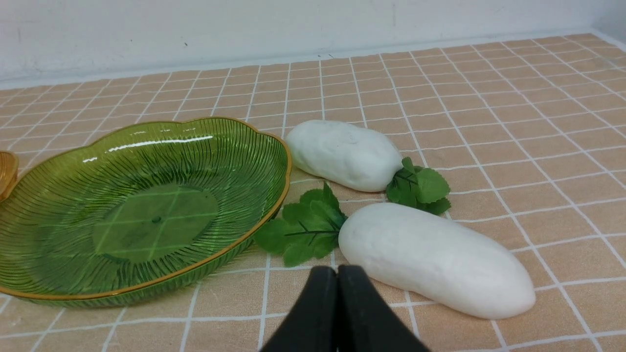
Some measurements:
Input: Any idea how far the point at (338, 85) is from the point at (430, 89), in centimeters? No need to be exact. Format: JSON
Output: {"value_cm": 13}
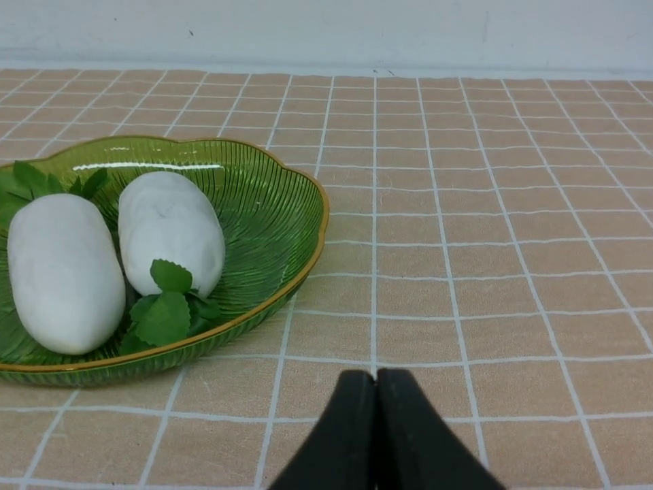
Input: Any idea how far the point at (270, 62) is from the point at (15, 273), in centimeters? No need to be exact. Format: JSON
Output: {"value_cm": 50}
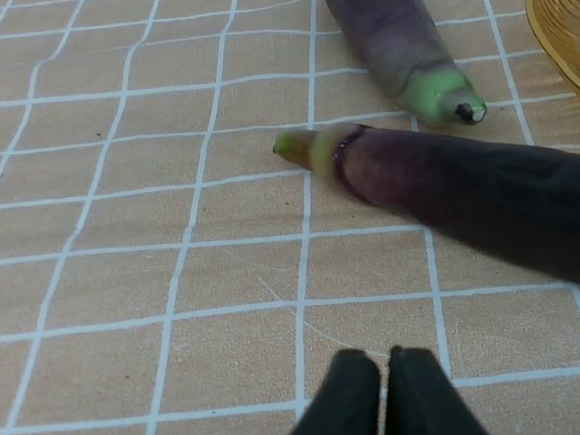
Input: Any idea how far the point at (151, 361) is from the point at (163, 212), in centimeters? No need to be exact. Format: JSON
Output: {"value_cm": 8}
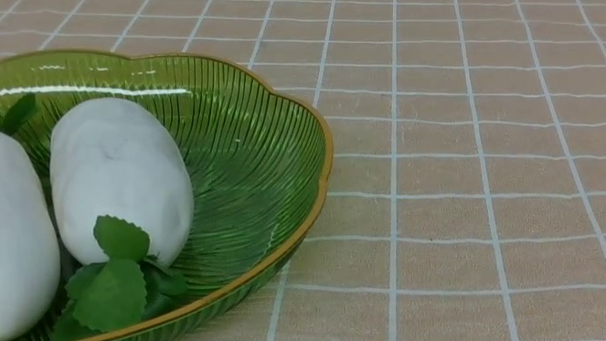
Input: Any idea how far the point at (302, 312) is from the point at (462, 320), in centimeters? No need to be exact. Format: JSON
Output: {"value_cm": 7}
